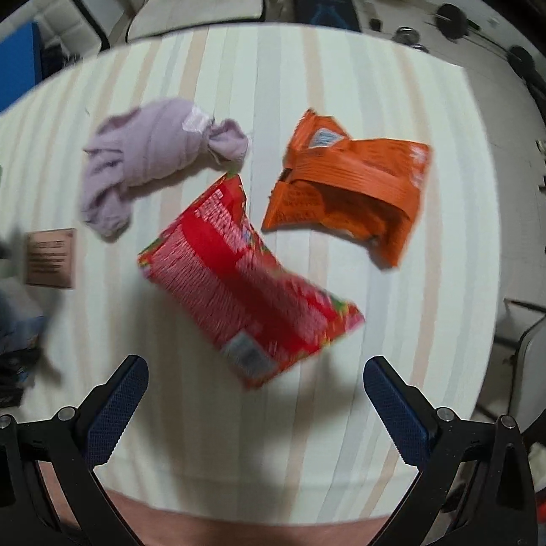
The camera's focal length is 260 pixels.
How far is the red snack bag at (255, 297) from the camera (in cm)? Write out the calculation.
Real size ≈ 10.3 cm
Endpoints: (180, 214), (309, 356)
Size in pixels = sqrt((309 - 180)^2 + (356 - 214)^2) = 192 px
Distance from the camera = focal length * real size / size in pixels = 260 * 10.3 / 192 = 13.9 cm
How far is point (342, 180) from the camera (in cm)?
11.3
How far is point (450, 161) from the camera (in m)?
0.135
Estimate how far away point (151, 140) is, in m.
0.113
